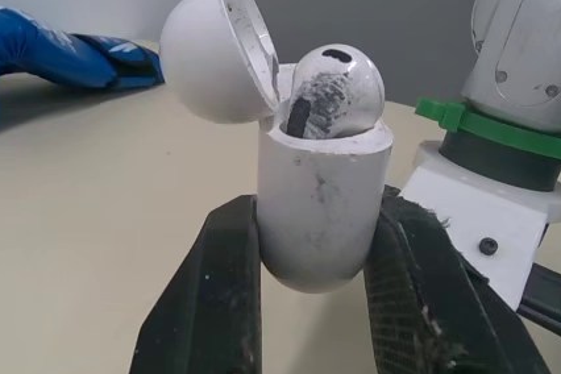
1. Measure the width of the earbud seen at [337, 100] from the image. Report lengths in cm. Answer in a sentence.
The span of the earbud seen at [337, 100] from edge to edge is 1.4cm.
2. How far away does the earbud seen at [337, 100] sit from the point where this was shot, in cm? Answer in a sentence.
In this image, the depth of the earbud seen at [337, 100] is roughly 7.4cm.
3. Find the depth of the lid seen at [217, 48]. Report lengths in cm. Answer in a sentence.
Looking through the camera, the lid seen at [217, 48] is about 7.2cm away.
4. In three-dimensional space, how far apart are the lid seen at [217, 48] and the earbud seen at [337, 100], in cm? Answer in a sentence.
Going straight from the lid seen at [217, 48] to the earbud seen at [337, 100] covers 1.8cm.
